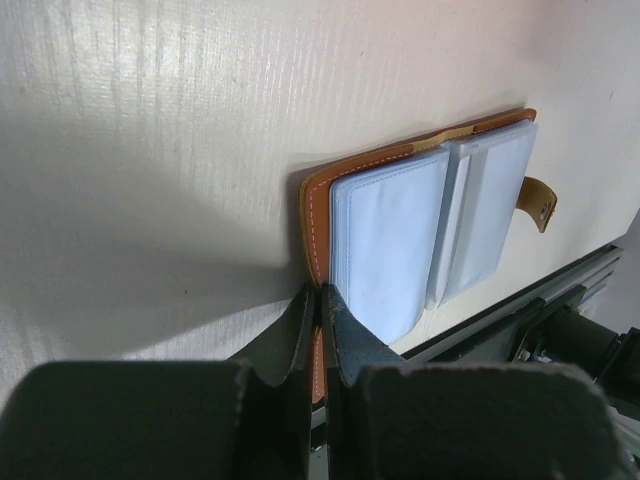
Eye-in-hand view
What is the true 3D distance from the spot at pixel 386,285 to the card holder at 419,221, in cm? 3.0 centimetres
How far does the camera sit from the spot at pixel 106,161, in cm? 8.5 centimetres
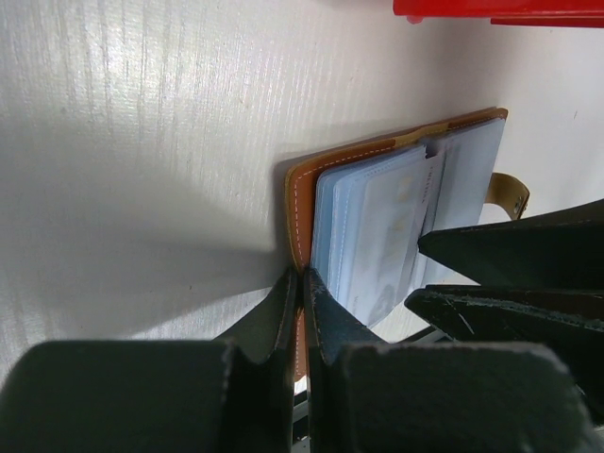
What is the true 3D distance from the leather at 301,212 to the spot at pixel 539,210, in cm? 30.7 centimetres
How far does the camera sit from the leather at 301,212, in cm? 12.8 centimetres
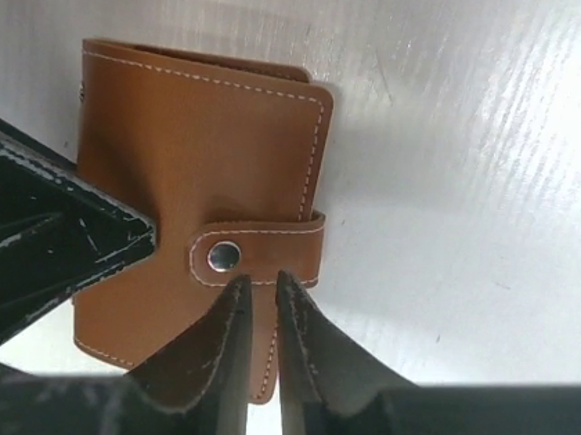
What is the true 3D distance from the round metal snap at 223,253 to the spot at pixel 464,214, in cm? 7.3 centimetres
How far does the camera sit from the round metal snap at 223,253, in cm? 16.1 centimetres
